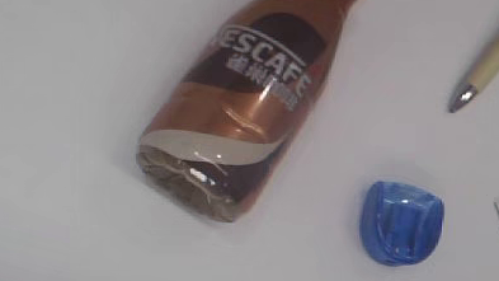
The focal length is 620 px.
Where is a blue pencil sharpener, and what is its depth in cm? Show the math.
Position in the image: (403, 216)
Opposite edges: (362, 219), (441, 232)
Size in pixels = sqrt((441 - 362)**2 + (232 - 219)**2) = 80 px
Real size ~ 3.8 cm
Distance from the camera = focal length * real size / size in pixels = 620 * 3.8 / 80 = 29.4 cm
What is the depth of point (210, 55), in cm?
26.8
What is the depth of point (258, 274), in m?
0.303
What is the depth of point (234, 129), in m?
0.252
